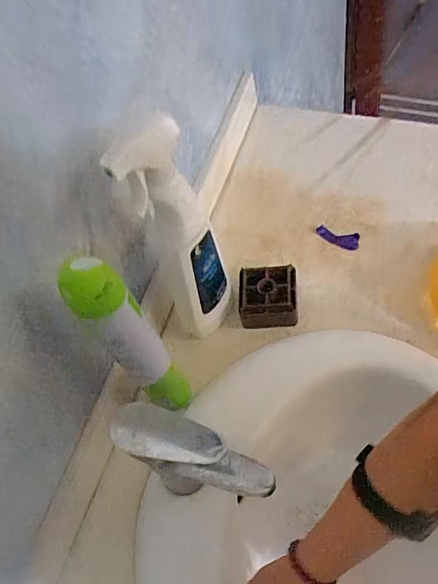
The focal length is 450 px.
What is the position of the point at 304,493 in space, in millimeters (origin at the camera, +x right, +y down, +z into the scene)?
(119, 275, 558)

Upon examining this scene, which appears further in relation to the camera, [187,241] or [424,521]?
[187,241]

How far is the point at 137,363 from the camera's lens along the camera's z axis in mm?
524

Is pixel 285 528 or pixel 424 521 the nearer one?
pixel 424 521

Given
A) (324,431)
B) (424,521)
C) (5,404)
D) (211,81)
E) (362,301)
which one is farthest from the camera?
(211,81)

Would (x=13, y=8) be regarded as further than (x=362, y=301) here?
No

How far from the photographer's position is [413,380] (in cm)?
57.3

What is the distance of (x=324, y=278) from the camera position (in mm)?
689

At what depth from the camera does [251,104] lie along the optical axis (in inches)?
37.54

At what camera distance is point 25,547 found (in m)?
0.47

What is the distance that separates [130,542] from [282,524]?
0.20 meters

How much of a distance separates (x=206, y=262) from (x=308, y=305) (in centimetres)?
15.9

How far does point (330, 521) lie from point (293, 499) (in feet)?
0.63

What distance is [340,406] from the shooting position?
585mm

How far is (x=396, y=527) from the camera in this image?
324 millimetres

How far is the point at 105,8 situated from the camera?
1.950ft

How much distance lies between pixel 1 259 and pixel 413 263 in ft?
1.70

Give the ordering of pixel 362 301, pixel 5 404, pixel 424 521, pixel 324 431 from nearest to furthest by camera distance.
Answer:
pixel 424 521, pixel 5 404, pixel 324 431, pixel 362 301

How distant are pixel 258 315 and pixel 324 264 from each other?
0.468ft

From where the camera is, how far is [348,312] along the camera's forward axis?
2.103 ft

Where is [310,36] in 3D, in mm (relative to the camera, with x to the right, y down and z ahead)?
(263, -586, 1366)

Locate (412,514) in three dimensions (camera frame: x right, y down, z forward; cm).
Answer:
(16.3, 18.2, 31.7)

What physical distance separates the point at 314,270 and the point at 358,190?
0.583 ft
